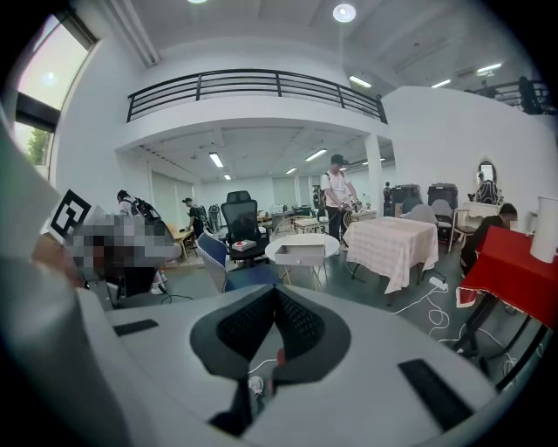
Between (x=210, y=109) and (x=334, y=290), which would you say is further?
(x=210, y=109)

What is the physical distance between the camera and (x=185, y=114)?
146.9cm

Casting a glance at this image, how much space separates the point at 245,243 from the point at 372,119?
155.16 inches

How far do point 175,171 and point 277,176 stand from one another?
422.7cm

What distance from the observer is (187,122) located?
1517 millimetres

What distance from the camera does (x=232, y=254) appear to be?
1.396 m

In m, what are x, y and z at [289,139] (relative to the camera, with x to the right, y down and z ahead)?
(0.329, -2.321, 3.308)

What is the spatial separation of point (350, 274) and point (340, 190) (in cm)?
127.2

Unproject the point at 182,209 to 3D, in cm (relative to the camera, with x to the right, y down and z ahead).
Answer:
(-388.5, -52.0, 473.6)

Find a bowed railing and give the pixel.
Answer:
(254, 83)

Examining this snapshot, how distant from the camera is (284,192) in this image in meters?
6.151

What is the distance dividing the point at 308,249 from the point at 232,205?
4.631 ft

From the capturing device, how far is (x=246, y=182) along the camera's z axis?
583.1 centimetres

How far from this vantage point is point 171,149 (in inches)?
101.32

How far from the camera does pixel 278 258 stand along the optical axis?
0.633m

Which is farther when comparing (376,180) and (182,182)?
(182,182)

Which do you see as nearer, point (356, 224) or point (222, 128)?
point (356, 224)

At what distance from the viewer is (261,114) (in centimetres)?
177.4

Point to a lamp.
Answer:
(344, 13)

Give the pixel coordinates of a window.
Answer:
(35,83)
